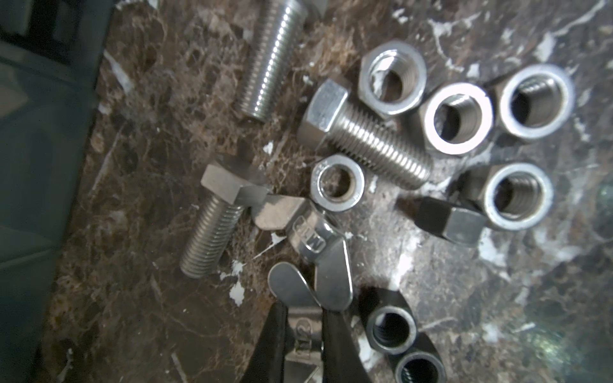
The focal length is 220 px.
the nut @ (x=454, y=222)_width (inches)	0.4
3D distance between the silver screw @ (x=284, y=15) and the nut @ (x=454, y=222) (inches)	3.4
